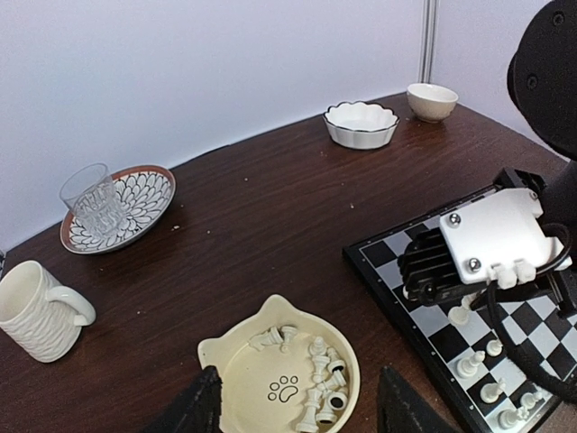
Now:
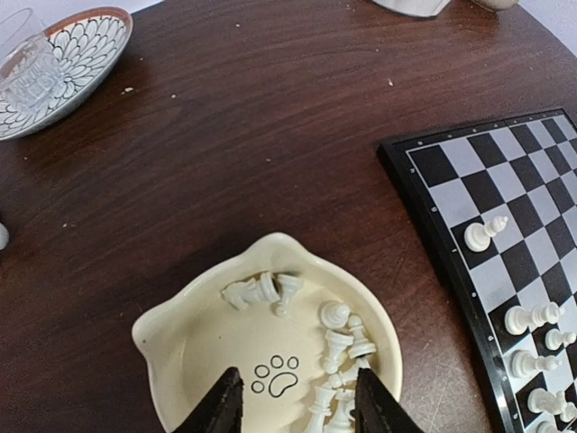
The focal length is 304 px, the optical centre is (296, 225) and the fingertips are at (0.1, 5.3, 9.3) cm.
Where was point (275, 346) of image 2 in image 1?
[282, 370]
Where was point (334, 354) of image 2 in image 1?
[319, 368]
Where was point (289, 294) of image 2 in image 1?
[289, 337]
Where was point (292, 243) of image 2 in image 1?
[286, 302]
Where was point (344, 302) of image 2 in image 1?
[324, 340]
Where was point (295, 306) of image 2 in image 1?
[293, 345]
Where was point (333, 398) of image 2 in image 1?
[320, 396]
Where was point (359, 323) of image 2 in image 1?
[333, 351]
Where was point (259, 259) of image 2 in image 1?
[268, 314]
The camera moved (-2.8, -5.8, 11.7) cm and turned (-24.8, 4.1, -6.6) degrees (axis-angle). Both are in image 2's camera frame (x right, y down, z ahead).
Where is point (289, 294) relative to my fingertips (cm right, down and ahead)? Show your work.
In image 1: (289, 337)
Lens distortion: too large to triangulate
Depth by eye ≈ 16.8 cm
Right of the camera = (x - centre x) × depth / focal length = (289 - 296) × 16.8 / 304 = -0.4 cm
Down from the camera = (y - centre y) × depth / focal length = (294 - 225) × 16.8 / 304 = 3.8 cm
Offset = (right, down, depth) - fingertips = (-0.4, 3.8, 16.8) - (0.1, 5.3, 9.3) = (-0.5, -1.5, 7.5) cm
Between the fingers? no
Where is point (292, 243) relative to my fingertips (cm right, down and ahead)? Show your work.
In image 1: (286, 302)
Lens distortion: small
Corrected for the turn = (286, 302) rotated by (24.8, -4.1, 6.6) degrees = (263, 166)
Disparity in y = 166 - 243 = -77 px
Pixels from centre = 166 - 225 = -59 px
Depth = (focal length × move down - pixels from centre × move ahead) / disparity = (304 × (-5.8) - (-59) × 11.7) / (-77) = (-1763.2 - (-690.3)) / (-77) = -1072.9 / (-77) = 13.9 cm
Right of the camera = (x - centre x) × depth / focal length = (292 - 296) × 13.9 / 304 = -0.2 cm
Down from the camera = (y - centre y) × depth / focal length = (243 - 225) × 13.9 / 304 = 0.8 cm
Offset = (right, down, depth) - fingertips = (-0.2, 0.8, 13.9) - (0.1, 5.3, 9.3) = (-0.3, -4.5, 4.6) cm
Between the fingers? no
